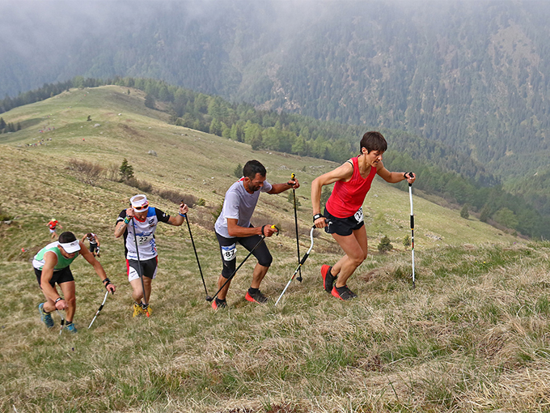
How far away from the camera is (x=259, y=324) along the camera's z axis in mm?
5693

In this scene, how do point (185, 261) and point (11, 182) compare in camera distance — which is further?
point (11, 182)

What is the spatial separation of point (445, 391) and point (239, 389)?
211 cm

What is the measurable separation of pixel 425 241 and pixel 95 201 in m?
60.0

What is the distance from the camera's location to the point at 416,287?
23.8 ft

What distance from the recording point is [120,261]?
16581mm

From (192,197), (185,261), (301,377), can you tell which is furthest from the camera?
(192,197)

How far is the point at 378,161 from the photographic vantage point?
6.53 metres

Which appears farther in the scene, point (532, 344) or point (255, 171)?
point (255, 171)

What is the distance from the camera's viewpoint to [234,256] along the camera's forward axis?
8135mm

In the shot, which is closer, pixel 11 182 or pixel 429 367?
pixel 429 367

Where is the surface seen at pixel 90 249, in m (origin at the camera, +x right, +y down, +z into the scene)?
(-4.78, 1.11, 8.82)

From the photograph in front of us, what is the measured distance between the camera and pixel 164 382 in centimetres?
429

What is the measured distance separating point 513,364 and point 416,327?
128cm

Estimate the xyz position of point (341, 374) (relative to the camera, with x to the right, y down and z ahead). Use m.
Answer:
(0.73, 1.83, 3.72)

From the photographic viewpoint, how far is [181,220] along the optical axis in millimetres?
9251

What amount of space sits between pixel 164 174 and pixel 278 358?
2352 inches

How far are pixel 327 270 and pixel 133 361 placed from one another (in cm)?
460

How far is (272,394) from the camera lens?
352 centimetres

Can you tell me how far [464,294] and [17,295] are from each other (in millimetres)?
13991

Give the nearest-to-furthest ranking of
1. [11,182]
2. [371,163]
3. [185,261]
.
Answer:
[371,163]
[185,261]
[11,182]

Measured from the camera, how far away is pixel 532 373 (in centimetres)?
276

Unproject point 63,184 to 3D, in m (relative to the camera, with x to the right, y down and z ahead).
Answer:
(-18.82, -1.97, 30.16)
